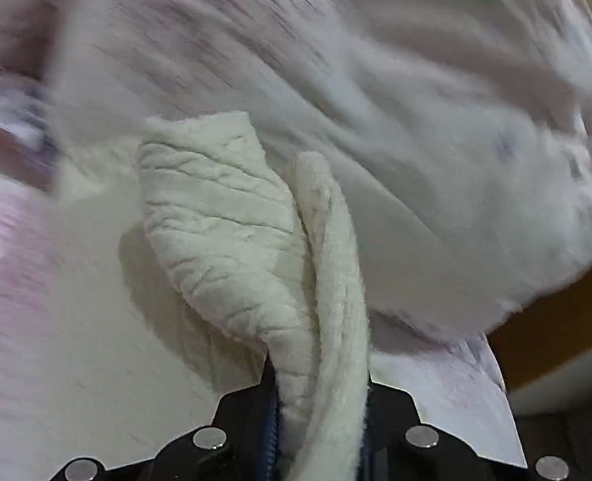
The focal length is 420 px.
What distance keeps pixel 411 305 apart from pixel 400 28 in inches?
8.94

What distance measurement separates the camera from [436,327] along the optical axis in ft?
1.388

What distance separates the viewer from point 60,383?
0.167 meters

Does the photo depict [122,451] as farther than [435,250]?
No

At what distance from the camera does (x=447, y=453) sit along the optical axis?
0.223 feet

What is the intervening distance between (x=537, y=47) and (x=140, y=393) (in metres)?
0.300

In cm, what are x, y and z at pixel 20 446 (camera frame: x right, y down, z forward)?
(-11.7, 8.5, 13.5)

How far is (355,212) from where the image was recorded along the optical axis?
0.833 ft

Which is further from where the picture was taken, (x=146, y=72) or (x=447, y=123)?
(x=447, y=123)

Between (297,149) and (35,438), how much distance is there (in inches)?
7.57

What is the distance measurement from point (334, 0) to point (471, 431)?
455mm

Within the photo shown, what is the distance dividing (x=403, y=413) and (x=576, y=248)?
349mm

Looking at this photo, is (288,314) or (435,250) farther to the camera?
(435,250)

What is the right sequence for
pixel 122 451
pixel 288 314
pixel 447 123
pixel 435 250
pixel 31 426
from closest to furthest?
pixel 288 314, pixel 31 426, pixel 122 451, pixel 447 123, pixel 435 250

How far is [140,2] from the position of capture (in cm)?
17.9

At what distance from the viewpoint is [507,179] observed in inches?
10.37

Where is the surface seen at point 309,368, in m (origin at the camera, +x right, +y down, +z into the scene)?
(0.003, 0.029, 0.094)

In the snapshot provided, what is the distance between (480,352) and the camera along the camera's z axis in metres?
0.552

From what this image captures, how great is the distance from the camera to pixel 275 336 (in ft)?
0.326

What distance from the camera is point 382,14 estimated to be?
20.5 centimetres

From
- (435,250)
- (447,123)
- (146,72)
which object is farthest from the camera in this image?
(435,250)

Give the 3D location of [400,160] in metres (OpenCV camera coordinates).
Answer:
(0.060, -0.047, 0.240)

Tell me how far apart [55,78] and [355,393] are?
0.233 m
